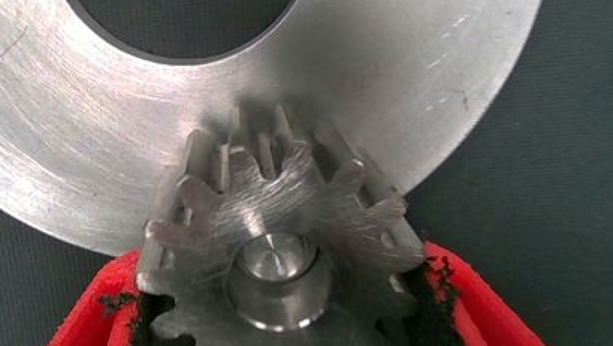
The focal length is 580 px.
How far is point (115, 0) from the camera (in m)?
0.116
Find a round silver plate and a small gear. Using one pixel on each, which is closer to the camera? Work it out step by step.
Round silver plate: pixel (404, 30), depth ≈ 11.0 cm
Small gear: pixel (281, 246), depth ≈ 8.6 cm
Compare the depths: 8.6 < 11.0
Answer: small gear
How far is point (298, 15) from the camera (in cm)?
11.1
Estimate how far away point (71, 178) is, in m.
0.119
